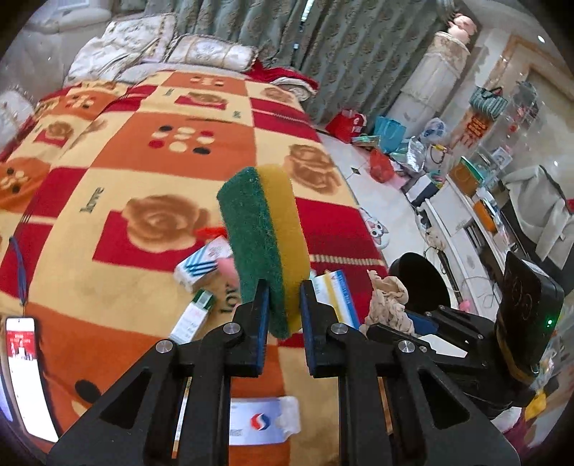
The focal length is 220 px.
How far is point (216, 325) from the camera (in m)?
0.223
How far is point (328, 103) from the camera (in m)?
1.949
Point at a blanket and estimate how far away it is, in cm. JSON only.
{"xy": [108, 172], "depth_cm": 28.5}
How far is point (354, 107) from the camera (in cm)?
201.8
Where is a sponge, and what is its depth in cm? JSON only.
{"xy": [264, 237], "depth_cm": 10.8}
